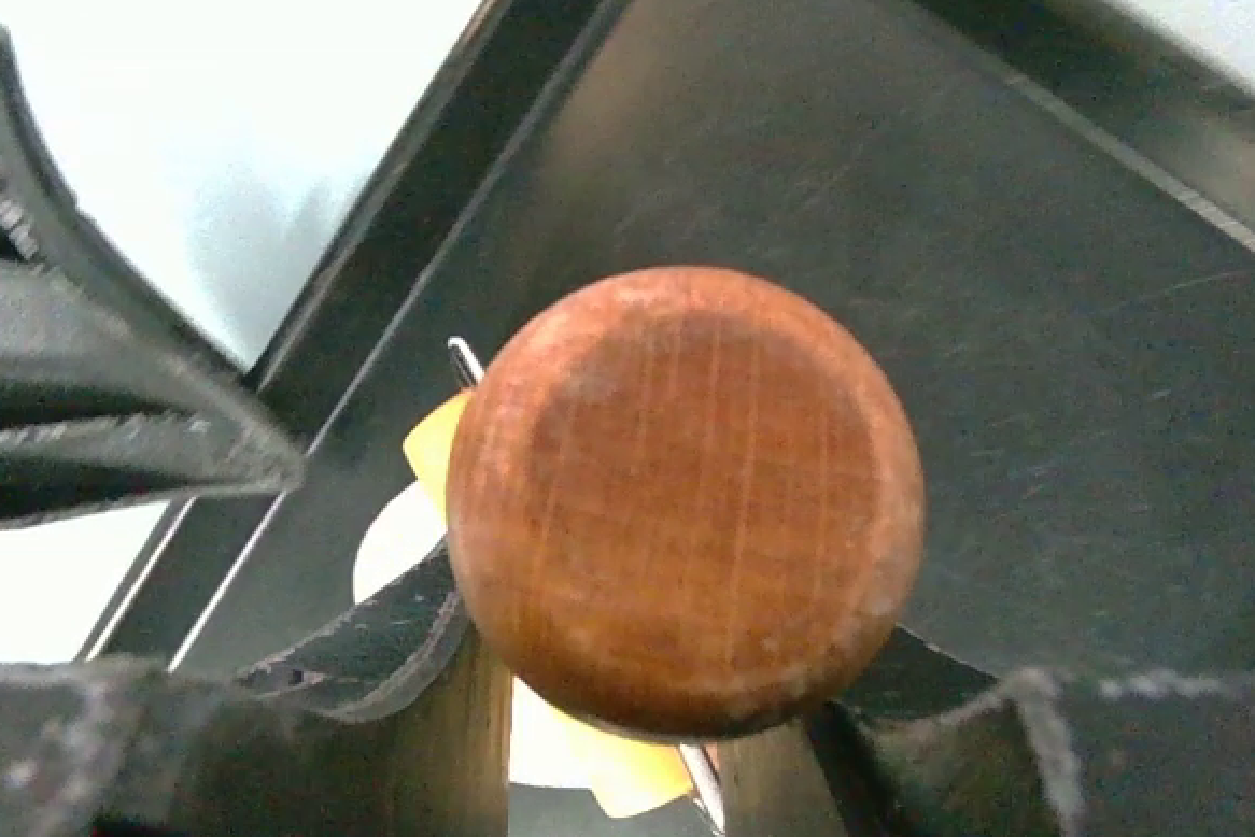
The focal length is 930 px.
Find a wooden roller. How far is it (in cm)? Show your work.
Pixel: (685, 483)
Edge pixels: (446, 502), (922, 502)
Size in the image = 922 - 446 = 476 px
Physical size ≈ 3.9 cm
Distance = focal length × physical size / size in the image = 930 × 3.9 / 476 = 7.6 cm
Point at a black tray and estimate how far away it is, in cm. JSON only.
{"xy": [1193, 341], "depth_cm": 19.3}
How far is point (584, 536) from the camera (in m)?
0.069
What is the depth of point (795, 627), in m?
0.068
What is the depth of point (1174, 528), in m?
0.197
